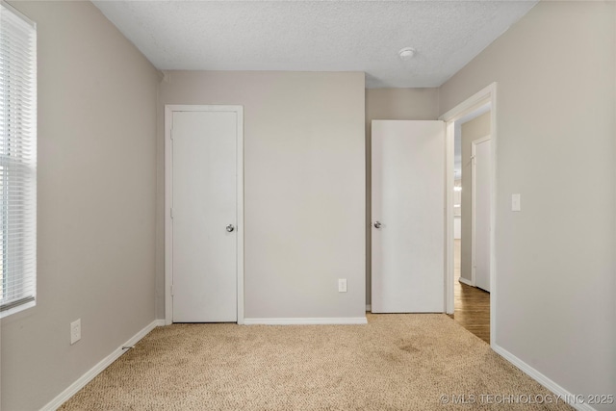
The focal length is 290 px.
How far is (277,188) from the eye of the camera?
2.78m

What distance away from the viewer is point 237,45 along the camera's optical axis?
7.63 feet

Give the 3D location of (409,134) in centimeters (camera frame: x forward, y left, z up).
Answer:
(303, -105, 74)

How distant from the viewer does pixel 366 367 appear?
1.99 m

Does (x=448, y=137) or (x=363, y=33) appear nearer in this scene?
(x=363, y=33)

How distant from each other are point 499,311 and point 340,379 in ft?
4.27

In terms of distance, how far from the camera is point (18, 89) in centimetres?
141

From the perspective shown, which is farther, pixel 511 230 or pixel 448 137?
pixel 448 137

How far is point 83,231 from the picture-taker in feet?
5.89

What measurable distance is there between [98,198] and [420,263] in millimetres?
2830

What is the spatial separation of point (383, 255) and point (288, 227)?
104cm

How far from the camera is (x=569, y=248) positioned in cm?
162

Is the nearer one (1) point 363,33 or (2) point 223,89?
(1) point 363,33

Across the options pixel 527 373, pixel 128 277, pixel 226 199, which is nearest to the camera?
pixel 527 373

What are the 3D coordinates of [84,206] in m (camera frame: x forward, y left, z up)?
(1.80, 1.37, -0.01)

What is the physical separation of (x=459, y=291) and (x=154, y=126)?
4.08 meters

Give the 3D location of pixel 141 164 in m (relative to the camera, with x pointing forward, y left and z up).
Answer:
(2.48, 1.40, 0.35)

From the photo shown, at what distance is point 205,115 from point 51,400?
2.27 metres

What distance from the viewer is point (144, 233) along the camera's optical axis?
2.53m

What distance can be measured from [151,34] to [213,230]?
5.37 ft

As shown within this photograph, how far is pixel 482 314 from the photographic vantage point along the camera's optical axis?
3.04 m

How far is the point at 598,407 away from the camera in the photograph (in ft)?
4.83

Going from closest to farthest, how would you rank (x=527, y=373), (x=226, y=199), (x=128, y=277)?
(x=527, y=373) → (x=128, y=277) → (x=226, y=199)
